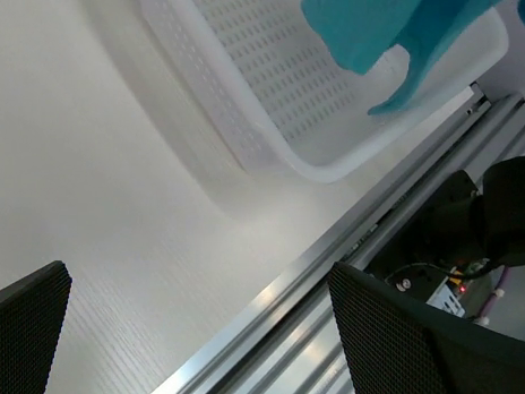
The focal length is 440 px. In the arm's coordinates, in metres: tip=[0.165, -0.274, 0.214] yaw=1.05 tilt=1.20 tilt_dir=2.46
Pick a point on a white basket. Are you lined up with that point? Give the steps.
White basket: pixel (220, 2)
Where the gripper would land if lowered straight down: (95, 319)
Error right in the image ~ 0.094 m
Error up in the image ~ 0.317 m
Image right, in the arm's axes = (cos(yaw), sin(yaw)) = (cos(1.05), sin(1.05)) = (0.498, 0.867)
Image up, in the arm's axes = (-sin(yaw), cos(yaw)) = (-0.867, 0.498)
Move = error right * image right + error up * image up = 0.094 * (0.498, 0.867) + 0.317 * (-0.867, 0.498) = (-0.228, 0.239) m
New position = tip + move = (0.165, -0.274) + (-0.228, 0.239) = (-0.063, -0.035) m
Length of the move = sqrt((-0.228)**2 + 0.239**2) = 0.330 m
Lined up (within 0.02 m)? 0.330 >= 0.02, so no
